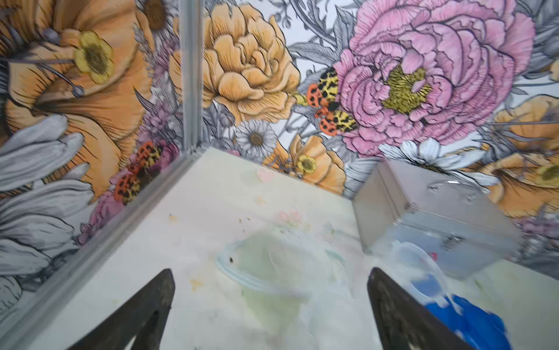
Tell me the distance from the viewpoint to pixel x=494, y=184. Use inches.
Depth: 19.0 in.
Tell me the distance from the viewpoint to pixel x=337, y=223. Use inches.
Depth: 19.9 in.
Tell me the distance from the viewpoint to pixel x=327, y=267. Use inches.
Depth: 16.2 in.
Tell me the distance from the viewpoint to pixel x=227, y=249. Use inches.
Depth: 15.1 in.
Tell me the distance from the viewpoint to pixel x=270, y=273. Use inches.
Depth: 14.6 in.
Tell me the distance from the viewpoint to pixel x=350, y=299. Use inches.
Depth: 14.7 in.
